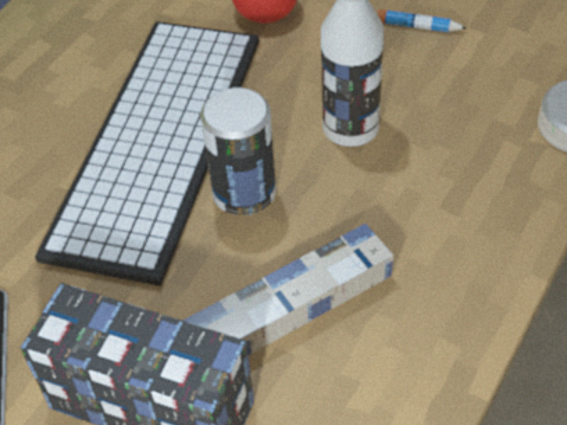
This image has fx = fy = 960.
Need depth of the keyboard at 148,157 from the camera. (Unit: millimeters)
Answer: 1004
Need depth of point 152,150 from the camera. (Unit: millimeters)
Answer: 1010
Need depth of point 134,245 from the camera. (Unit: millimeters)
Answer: 933
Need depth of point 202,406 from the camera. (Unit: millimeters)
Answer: 724
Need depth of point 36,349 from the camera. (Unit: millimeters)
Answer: 762
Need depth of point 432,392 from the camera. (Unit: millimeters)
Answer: 840
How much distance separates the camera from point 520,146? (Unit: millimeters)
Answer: 1014
